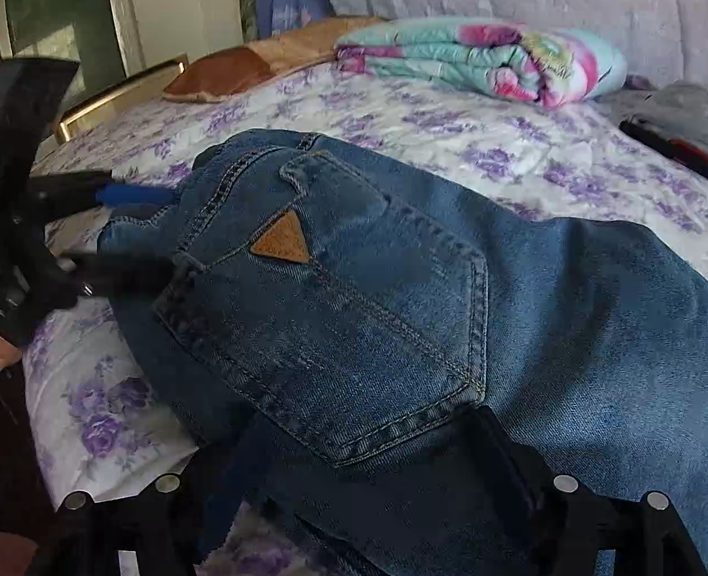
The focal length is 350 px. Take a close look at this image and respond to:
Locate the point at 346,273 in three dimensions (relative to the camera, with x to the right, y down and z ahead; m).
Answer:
(-0.003, -0.005, 0.128)

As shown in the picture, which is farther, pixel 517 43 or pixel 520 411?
pixel 517 43

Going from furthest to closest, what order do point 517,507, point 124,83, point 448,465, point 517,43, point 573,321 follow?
point 124,83 → point 517,43 → point 573,321 → point 448,465 → point 517,507

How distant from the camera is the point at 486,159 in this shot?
24.1 cm

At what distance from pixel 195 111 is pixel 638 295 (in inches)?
23.66

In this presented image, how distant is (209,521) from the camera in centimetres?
6.2

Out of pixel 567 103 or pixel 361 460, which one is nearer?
pixel 361 460

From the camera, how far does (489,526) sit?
0.072 m

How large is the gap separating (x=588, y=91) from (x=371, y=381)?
1.867 feet

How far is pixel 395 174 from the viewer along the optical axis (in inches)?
6.70

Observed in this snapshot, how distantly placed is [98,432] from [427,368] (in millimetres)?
131

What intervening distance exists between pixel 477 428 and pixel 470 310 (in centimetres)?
4.3

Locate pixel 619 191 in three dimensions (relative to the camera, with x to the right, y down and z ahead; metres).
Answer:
(0.221, -0.089, 0.225)

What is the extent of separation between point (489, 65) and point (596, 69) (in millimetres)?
203

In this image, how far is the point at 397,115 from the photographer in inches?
12.98

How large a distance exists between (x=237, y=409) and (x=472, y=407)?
2.91 inches

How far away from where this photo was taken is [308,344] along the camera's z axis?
112 millimetres

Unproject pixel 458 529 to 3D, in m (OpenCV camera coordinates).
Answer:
(0.028, 0.063, 0.073)

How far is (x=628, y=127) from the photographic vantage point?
34.7 centimetres

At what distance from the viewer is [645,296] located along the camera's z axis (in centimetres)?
10.4

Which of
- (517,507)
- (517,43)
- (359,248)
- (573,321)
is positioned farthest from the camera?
(517,43)

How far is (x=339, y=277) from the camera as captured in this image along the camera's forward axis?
0.127 metres

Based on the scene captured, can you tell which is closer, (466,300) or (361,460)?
(361,460)
